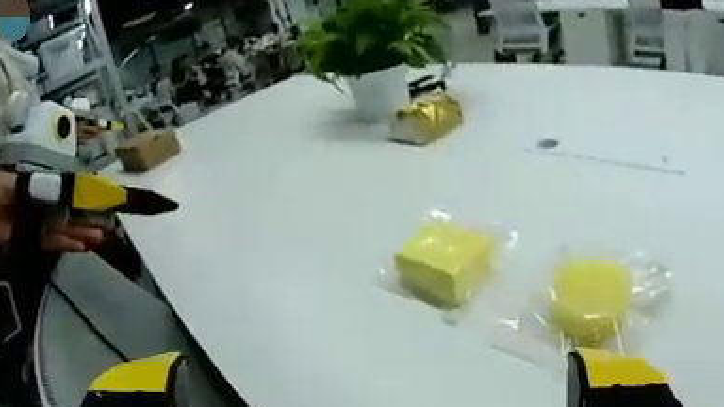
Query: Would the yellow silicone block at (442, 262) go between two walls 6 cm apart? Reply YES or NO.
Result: NO
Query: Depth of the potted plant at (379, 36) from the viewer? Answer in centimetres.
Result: Roughly 87.3 cm from the viewpoint.
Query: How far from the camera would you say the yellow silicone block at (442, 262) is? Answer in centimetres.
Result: Roughly 39.1 cm.
